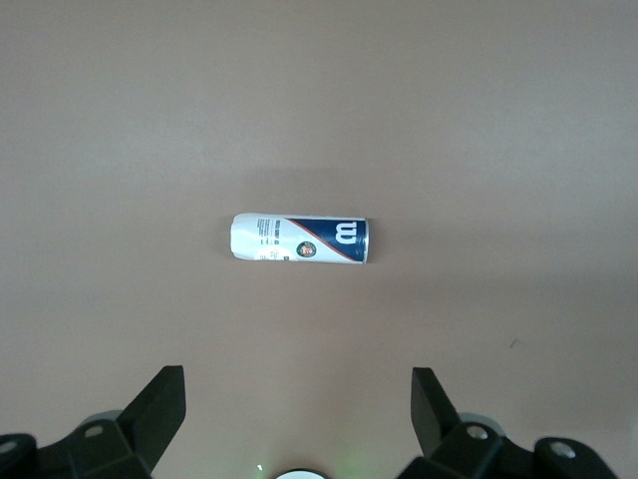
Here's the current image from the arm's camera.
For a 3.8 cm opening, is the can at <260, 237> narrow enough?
No.
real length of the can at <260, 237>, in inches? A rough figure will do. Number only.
8
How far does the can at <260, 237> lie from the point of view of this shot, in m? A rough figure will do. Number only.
0.59
